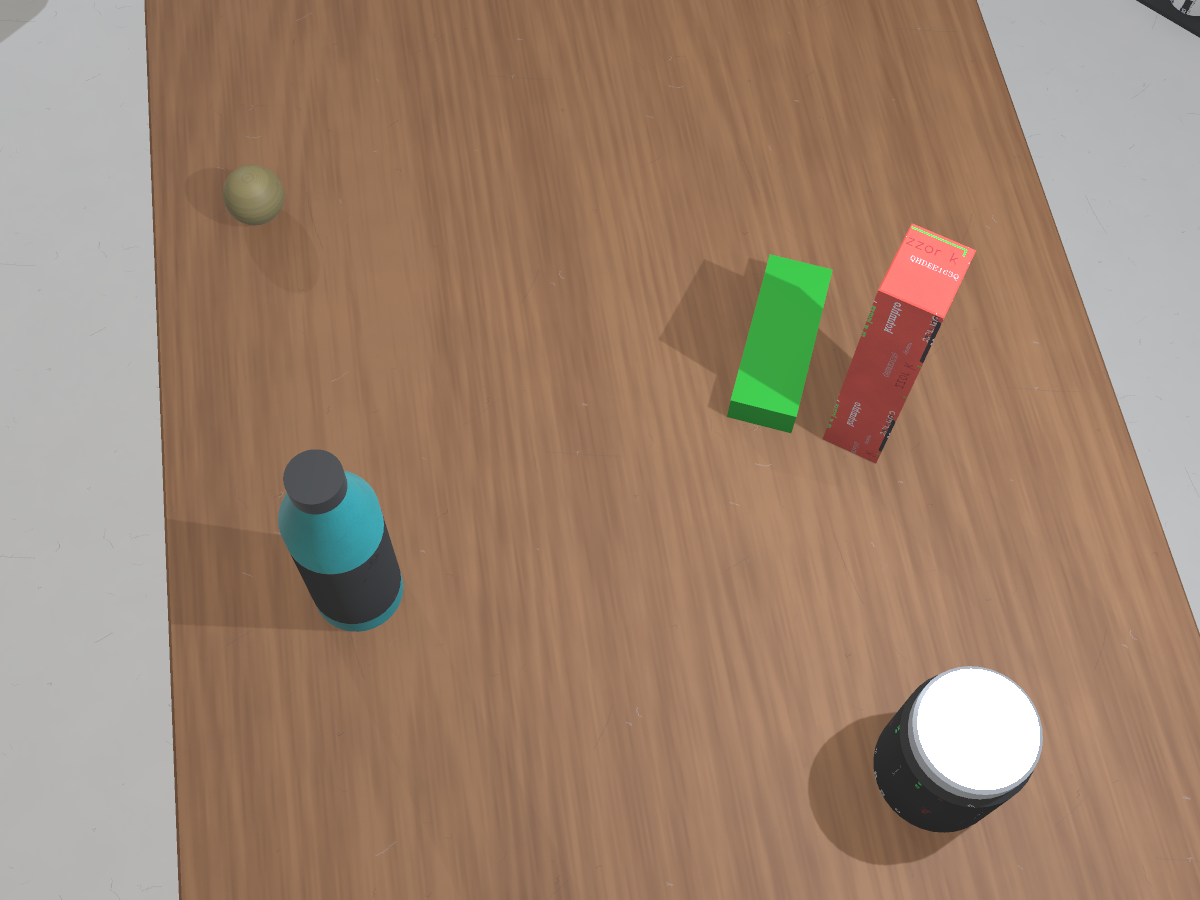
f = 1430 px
The distance between the camera and pixel <117, 408> comes out to 1656 mm.
Between the box at <896, 340> and the ball at <253, 195>, the one lying at greater depth is the ball.
Relative to the jar at <958, 749>, pixel <949, 319> is further back by 220 mm.
Between the block at <780, 344> and pixel <4, 33>, the more distant from the lens is pixel <4, 33>.
